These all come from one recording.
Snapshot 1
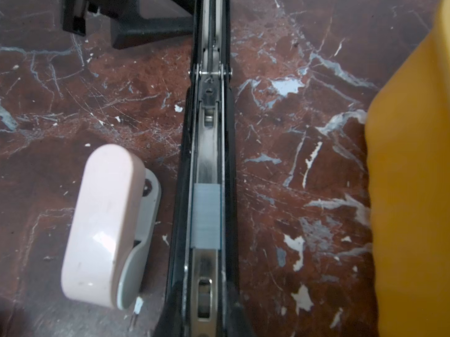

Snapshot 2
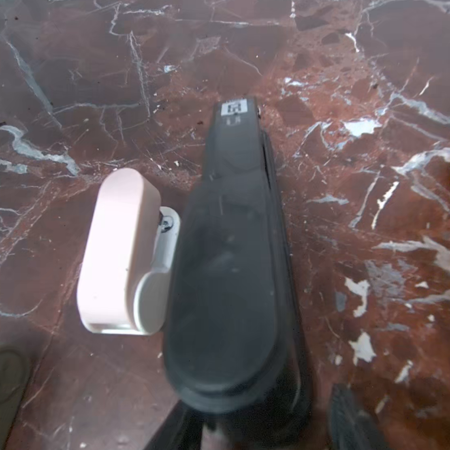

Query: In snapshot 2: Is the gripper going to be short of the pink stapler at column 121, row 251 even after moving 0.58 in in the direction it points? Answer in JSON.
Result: {"result": true}
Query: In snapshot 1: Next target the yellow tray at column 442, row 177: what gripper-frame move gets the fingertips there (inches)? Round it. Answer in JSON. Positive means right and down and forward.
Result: {"right_in": 3, "down_in": -2, "forward_in": 0}
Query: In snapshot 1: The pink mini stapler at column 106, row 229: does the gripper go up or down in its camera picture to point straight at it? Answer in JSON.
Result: {"result": "up"}
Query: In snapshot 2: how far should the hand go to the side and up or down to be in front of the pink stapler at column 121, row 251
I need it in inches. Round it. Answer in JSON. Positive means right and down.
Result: {"right_in": -2, "down_in": -1}
